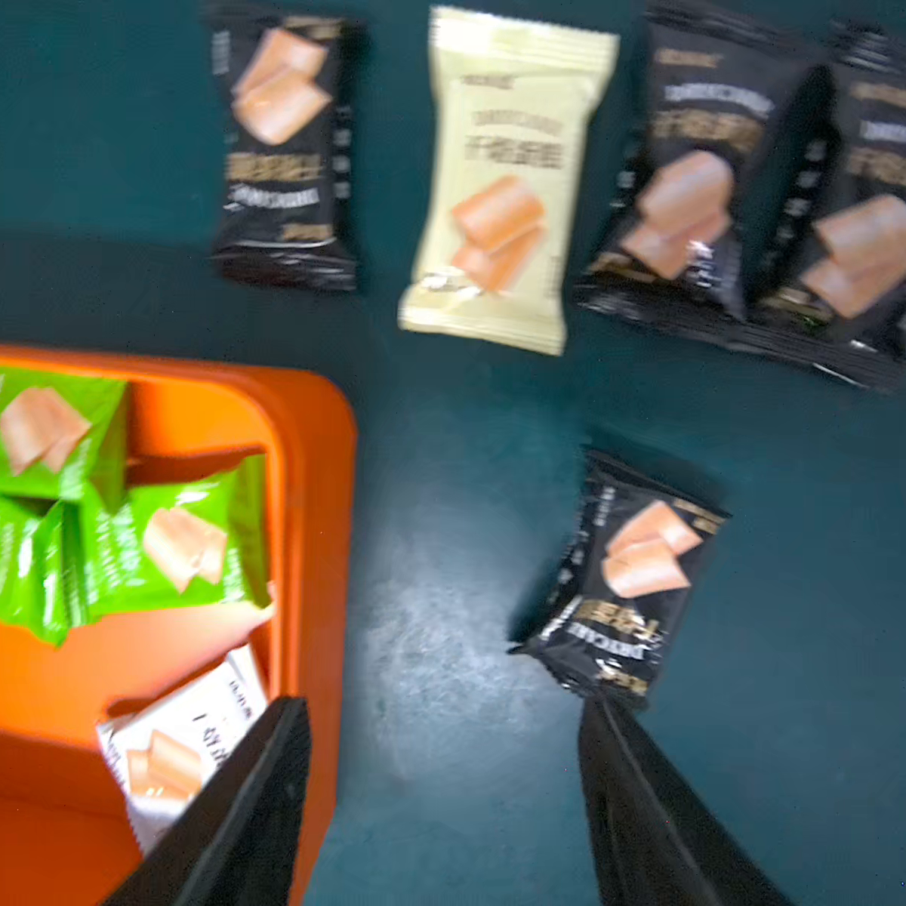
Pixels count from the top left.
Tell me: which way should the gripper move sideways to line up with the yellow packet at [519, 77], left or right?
Right.
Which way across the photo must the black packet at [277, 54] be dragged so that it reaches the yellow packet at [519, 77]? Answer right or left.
Right.
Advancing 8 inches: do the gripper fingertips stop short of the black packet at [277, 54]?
No.
